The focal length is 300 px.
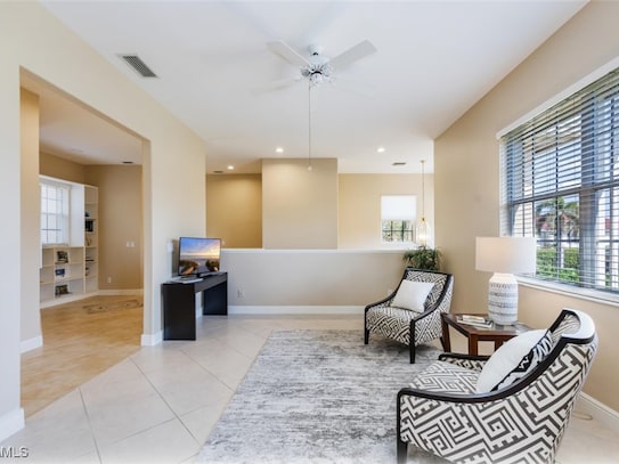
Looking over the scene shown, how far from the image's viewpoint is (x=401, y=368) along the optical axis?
2867 mm

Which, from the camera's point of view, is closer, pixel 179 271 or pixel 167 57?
pixel 167 57

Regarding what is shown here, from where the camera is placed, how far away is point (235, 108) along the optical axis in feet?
12.5

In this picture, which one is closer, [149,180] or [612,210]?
[612,210]

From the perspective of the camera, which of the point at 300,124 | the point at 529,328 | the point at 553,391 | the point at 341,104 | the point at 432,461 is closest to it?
the point at 553,391

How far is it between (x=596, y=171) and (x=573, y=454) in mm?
1814

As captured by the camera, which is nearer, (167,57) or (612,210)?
(612,210)

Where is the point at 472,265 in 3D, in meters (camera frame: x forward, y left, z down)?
(3.81, -2.09, 0.42)

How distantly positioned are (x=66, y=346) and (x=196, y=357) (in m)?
1.68

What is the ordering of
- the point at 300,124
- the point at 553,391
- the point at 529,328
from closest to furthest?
the point at 553,391 < the point at 529,328 < the point at 300,124

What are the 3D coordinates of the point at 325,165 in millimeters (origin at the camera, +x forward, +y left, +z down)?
(6227, -339, -1362)

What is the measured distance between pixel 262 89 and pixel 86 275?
19.4 feet

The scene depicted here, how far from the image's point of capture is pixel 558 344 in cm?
128

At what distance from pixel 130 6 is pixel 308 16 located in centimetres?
124

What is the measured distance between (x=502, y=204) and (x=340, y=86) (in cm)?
212

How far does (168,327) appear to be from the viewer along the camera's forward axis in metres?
3.80

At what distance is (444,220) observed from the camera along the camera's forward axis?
15.1 feet

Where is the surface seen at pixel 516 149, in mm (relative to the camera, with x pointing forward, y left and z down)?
(2947, -2067, -816)

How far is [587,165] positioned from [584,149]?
13 centimetres

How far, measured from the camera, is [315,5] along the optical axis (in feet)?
6.85

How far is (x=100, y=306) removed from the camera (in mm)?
5679

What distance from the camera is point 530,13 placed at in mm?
2118

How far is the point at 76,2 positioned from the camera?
2155 millimetres
